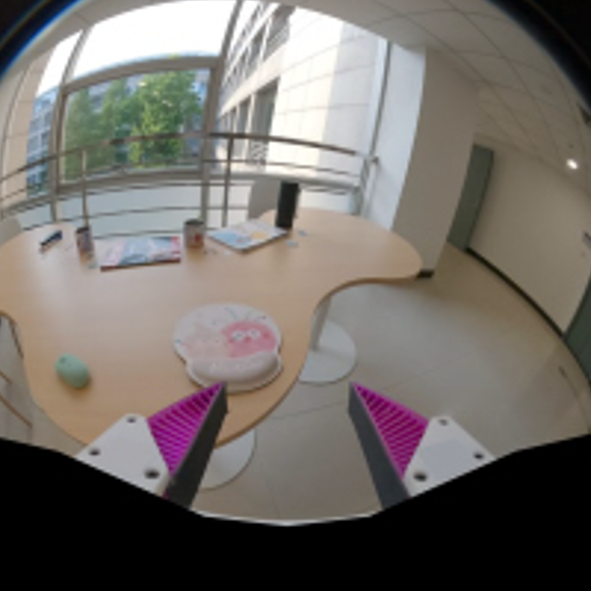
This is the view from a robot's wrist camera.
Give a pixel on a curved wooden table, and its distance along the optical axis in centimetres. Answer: (134, 311), 52.9 centimetres
